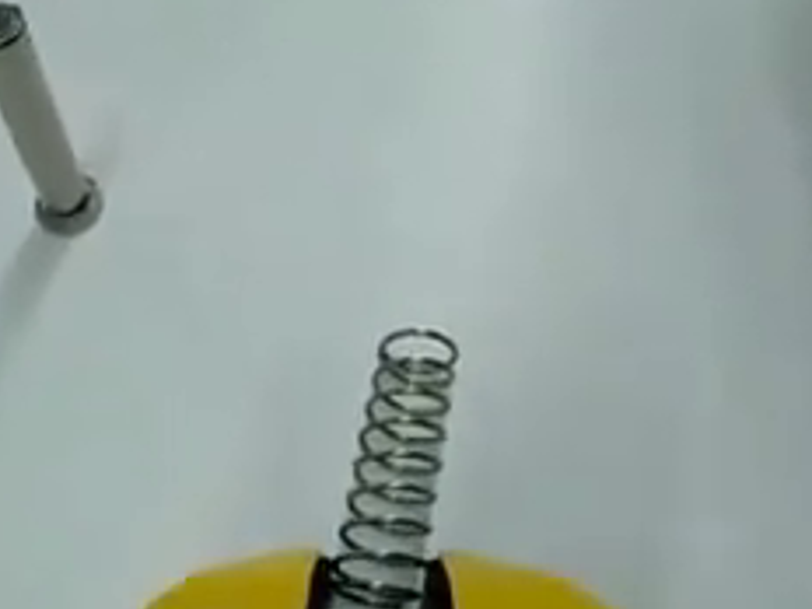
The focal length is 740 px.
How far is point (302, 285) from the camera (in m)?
0.156
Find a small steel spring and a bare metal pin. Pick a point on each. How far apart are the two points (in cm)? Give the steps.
Small steel spring: at (400, 460), depth ≈ 13.2 cm
Bare metal pin: at (33, 120), depth ≈ 13.7 cm
Offset across the image ≈ 9.8 cm
Depth offset = 13.7 − 13.2 = 0.5 cm
Distance = √(offset across the image² + depth offset²) = √(9.8² + 0.5²) = 9.8 cm
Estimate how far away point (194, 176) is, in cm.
17.3
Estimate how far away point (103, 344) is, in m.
0.145
